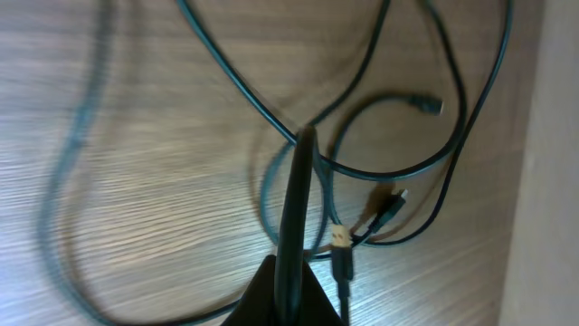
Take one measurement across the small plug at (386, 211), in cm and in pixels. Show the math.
True size ≈ 5.1 cm
Endpoints: (371, 230), (405, 189)
Apparent size = √((405 - 371)² + (230 - 189)²) = 53 px
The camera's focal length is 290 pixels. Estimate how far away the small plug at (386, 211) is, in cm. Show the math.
Distance from the camera = focal length · true size / apparent size = 290 · 5.1 / 53 = 27.9 cm
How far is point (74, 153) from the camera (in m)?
0.170
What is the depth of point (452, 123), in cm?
30.8
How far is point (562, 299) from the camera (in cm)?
35.4
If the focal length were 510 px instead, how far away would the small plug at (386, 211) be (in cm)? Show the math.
Distance from the camera = focal length · true size / apparent size = 510 · 5.1 / 53 = 49.1 cm
